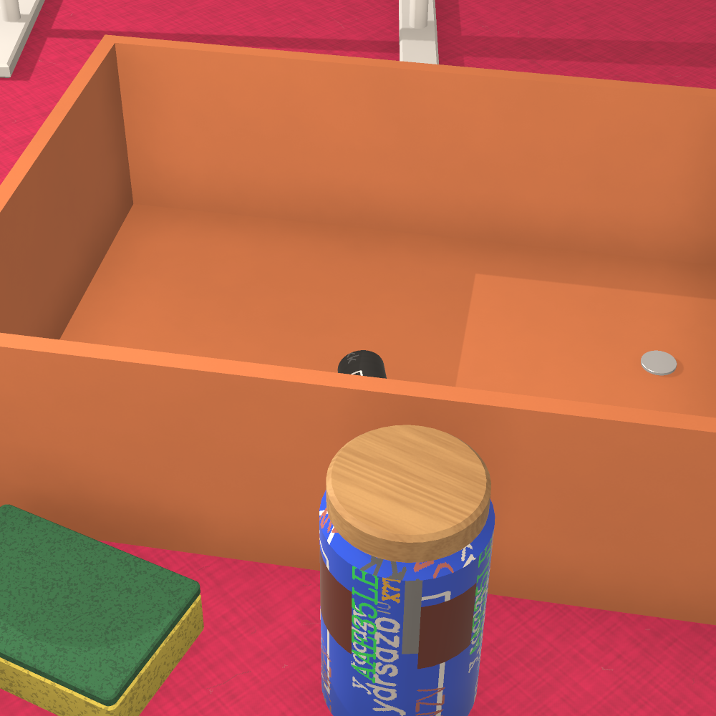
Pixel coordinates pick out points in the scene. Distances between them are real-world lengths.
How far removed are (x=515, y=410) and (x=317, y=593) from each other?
5.76 inches

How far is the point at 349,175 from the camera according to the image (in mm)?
857

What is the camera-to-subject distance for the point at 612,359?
78.1cm

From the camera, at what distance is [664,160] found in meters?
0.813

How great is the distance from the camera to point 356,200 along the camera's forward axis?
868 mm

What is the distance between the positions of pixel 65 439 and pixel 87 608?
8.1cm

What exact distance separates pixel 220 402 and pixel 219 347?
0.189 metres

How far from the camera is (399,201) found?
864 mm

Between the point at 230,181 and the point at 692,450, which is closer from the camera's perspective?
the point at 692,450

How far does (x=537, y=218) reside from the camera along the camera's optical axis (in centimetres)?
85.4

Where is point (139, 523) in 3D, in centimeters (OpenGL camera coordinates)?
(-10.7, -8.1, -66.0)

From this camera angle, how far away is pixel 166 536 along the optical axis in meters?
0.663

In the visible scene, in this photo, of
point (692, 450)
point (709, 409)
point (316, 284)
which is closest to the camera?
point (692, 450)

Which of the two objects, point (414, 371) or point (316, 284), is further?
point (316, 284)

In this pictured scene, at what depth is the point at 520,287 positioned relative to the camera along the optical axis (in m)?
0.833

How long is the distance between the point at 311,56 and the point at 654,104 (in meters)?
0.206

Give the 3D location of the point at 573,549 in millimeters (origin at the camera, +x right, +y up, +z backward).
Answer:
(99, -88, -620)
